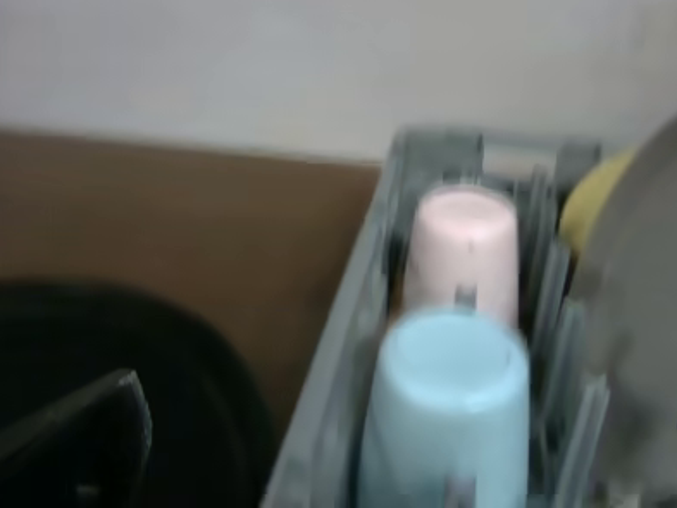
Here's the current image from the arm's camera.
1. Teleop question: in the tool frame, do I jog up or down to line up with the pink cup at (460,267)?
down
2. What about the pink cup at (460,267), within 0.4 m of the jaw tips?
Yes.
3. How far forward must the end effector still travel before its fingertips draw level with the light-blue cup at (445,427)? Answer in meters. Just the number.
0.076
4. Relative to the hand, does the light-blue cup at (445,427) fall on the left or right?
right
